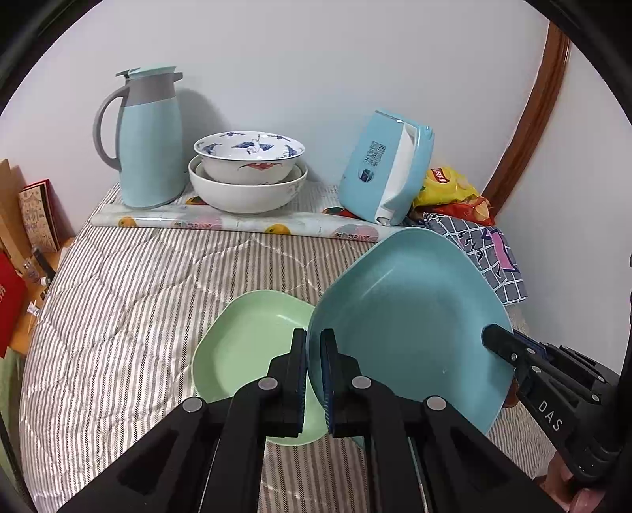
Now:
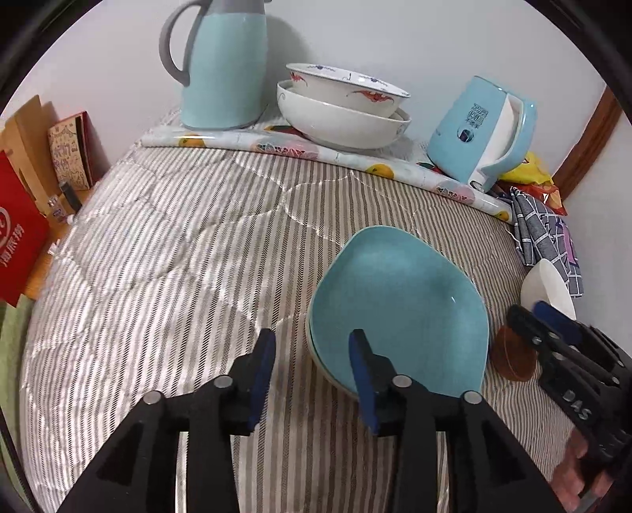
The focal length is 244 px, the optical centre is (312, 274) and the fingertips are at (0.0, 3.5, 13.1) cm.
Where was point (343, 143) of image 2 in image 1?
[244, 211]
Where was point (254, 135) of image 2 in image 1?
[173, 214]
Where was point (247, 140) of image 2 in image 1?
[167, 219]
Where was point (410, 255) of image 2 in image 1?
[277, 309]
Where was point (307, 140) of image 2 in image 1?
[217, 211]
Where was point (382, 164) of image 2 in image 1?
[277, 224]
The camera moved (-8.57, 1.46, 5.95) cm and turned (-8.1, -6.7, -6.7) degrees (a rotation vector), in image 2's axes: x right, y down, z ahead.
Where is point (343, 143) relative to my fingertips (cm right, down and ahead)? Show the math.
Match in image 1: (244, 211)
Lens distortion: too large to triangulate
Depth by eye ≈ 26.4 cm
Right of the camera ≈ 3.8 cm
Down from the camera ≈ -15.9 cm
From the fingertips = (right, down, depth) - fingertips = (3.8, -15.9, 26.4) - (0.0, 3.5, 13.1) = (3.8, -19.4, 13.3) cm
Is that point where the fingertips would close? no
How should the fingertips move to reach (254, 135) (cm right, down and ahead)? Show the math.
Match in image 1: (173, 214)
Lens distortion: too large to triangulate
Depth by eye ≈ 25.4 cm
Right of the camera ≈ -6.9 cm
Down from the camera ≈ -16.8 cm
From the fingertips = (right, down, depth) - fingertips = (-6.9, -16.8, 25.4) - (0.0, 3.5, 13.1) = (-6.9, -20.3, 12.3) cm
Is that point where the fingertips would close? no
